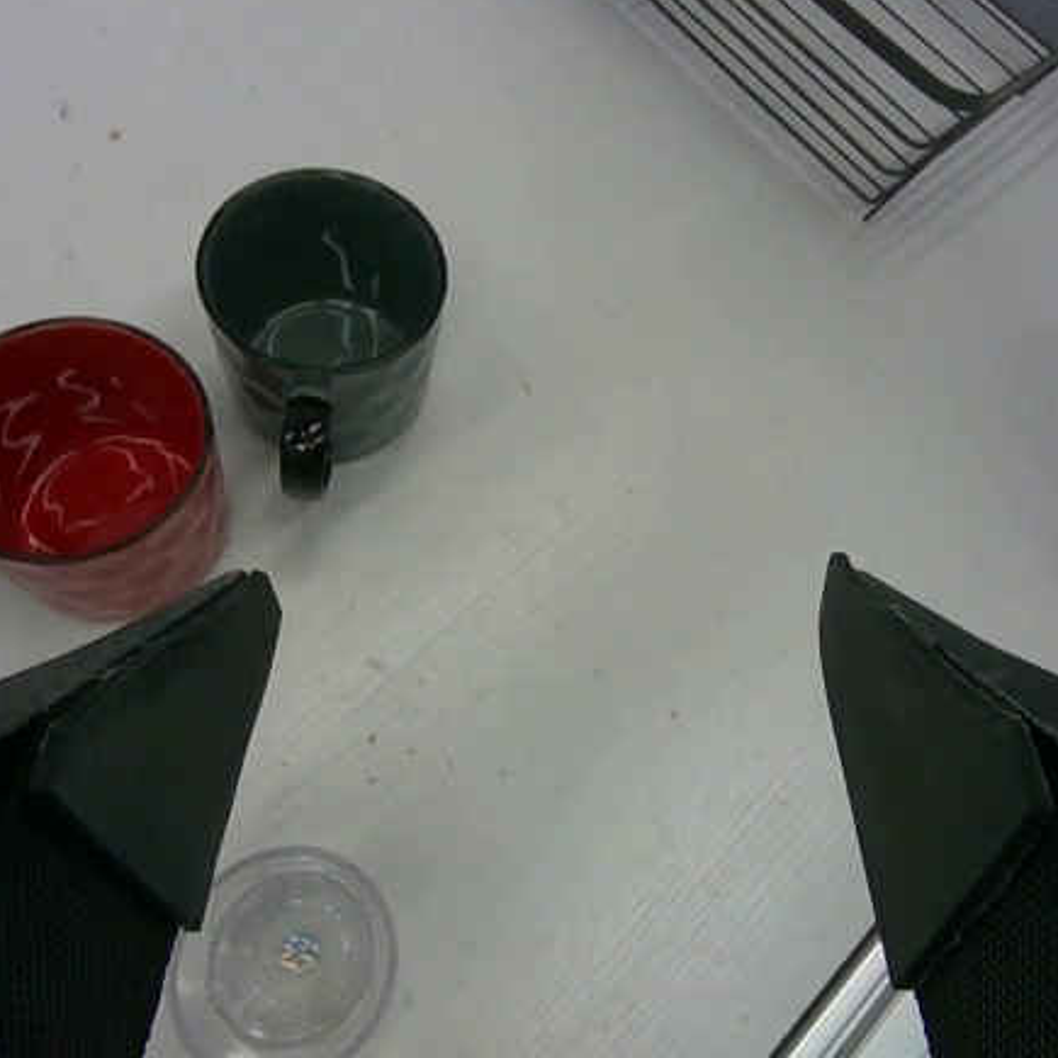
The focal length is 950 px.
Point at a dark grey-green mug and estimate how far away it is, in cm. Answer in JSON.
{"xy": [322, 280], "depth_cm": 39.6}
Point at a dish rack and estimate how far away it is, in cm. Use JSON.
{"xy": [874, 30], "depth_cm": 43.5}
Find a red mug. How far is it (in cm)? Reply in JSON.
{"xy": [64, 448], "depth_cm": 36.0}
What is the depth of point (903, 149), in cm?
55.9
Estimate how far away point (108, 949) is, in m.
0.101
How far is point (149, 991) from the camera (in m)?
0.110
